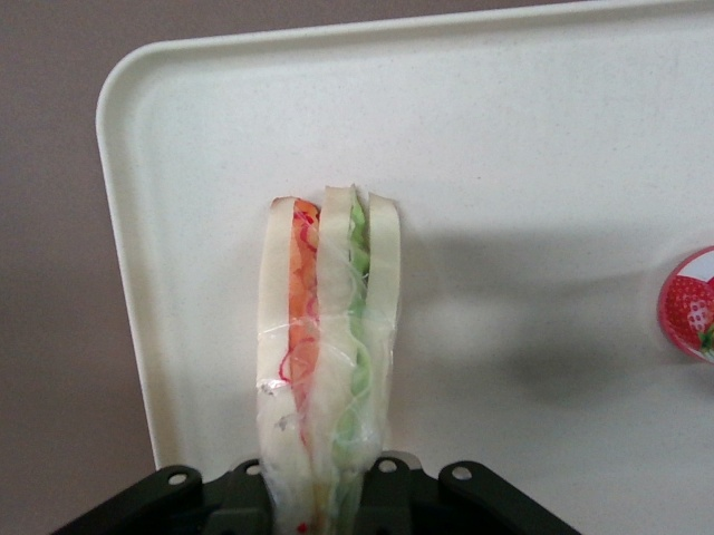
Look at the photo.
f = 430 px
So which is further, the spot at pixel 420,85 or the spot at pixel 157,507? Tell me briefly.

I think the spot at pixel 420,85.

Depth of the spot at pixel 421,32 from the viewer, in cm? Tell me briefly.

About 16.6cm from the camera.

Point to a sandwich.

325,357

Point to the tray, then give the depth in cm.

524,146, 17.3cm

